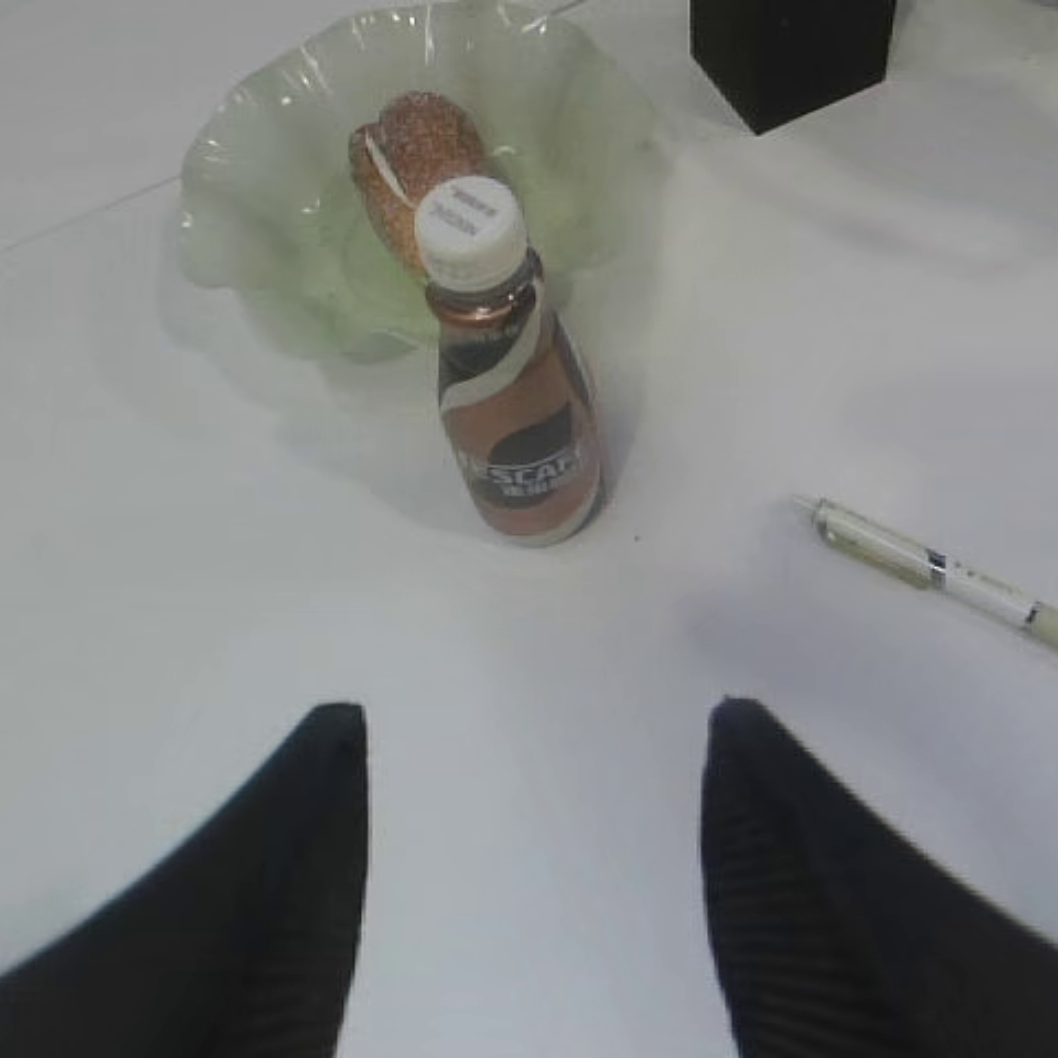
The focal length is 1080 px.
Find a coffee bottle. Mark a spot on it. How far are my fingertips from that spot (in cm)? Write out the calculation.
Where the fingertips would meet: at (534, 780), depth ≈ 12.0 cm
Coffee bottle: at (514, 384), depth ≈ 35.0 cm
Ahead = object depth - fingertip depth = 35.0 - 12.0 = 23.0 cm
Right of the fingertips ≈ -0.2 cm
Down from the fingertips ≈ -6.7 cm
Total distance = √(ahead² + right² + down²) = √(23.0² + (-0.2)² + (-6.7)²) = 24.0 cm
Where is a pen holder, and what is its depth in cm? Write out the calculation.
Position in the image: (783, 56)
Opposite edges: (702, 66), (884, 66)
Apparent size = 884 - 702 = 182 px
True size ≈ 8.6 cm
Depth = focal length × true size / apparent size = 1080 × 8.6 / 182 = 51.0 cm
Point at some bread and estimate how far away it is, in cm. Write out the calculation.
Position in the image: (419, 144)
Opposite edges: (372, 224), (452, 103)
Apparent size = √((452 - 372)² + (224 - 103)²) = 145 px
True size ≈ 6.6 cm
Depth = focal length × true size / apparent size = 1080 × 6.6 / 145 = 49.2 cm
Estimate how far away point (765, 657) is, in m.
0.40
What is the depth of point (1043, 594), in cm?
39.4
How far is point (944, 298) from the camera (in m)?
0.46
